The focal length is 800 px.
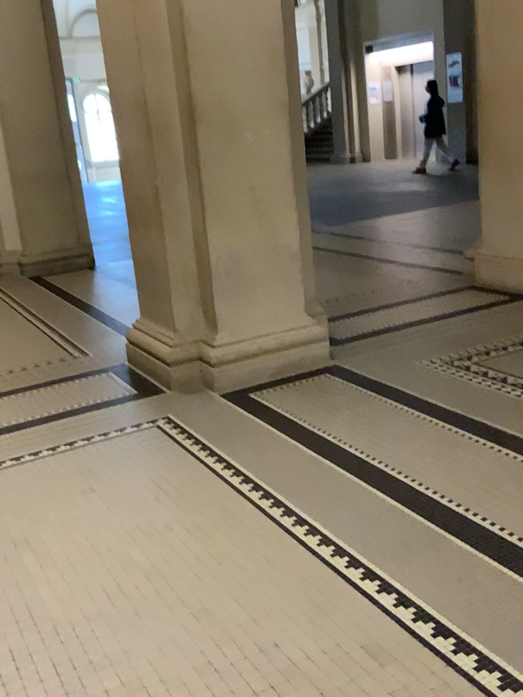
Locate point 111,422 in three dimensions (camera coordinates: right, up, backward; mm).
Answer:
(-719, -353, -3829)

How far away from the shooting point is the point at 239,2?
3.86 meters

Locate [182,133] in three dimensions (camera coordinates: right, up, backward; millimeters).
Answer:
(-389, 1061, -3936)

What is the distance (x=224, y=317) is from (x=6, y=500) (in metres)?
1.56

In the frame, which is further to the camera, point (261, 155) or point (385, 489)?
point (261, 155)

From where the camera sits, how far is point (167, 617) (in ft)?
7.48

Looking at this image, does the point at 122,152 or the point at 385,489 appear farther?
the point at 122,152

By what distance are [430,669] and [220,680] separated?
52 centimetres

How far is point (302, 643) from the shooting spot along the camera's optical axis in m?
2.12

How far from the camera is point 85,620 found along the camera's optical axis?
7.53 ft

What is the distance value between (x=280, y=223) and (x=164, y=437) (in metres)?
1.38

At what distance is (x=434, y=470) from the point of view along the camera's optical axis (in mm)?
3008

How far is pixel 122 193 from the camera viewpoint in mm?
4393

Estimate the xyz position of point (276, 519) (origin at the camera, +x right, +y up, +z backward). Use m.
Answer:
(0.05, -0.59, -2.76)

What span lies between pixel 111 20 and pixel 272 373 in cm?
194

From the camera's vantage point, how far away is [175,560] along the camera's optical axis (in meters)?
2.57

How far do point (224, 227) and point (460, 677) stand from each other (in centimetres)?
265

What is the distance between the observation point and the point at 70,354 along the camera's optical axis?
4.94m

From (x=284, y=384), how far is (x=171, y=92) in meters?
1.55

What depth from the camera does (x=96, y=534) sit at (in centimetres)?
278
